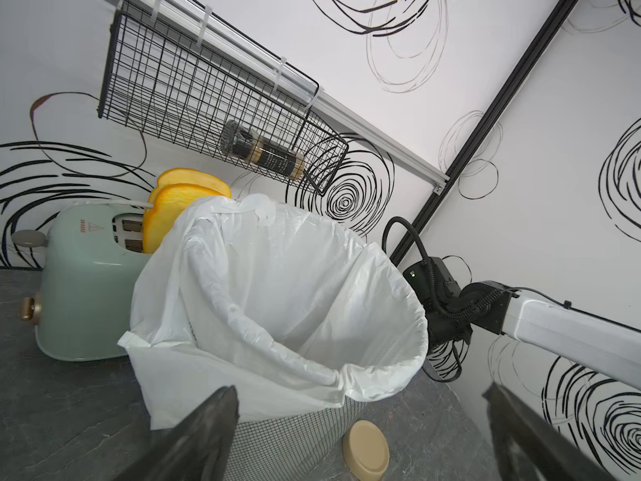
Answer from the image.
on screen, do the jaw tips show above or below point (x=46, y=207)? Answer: Below.
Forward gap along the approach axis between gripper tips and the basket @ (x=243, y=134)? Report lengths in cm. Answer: Around 29.1cm.
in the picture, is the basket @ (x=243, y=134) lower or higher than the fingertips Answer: Higher.
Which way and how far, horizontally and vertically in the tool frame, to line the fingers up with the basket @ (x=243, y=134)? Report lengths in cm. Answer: Left by 14.4cm / up by 5.1cm.
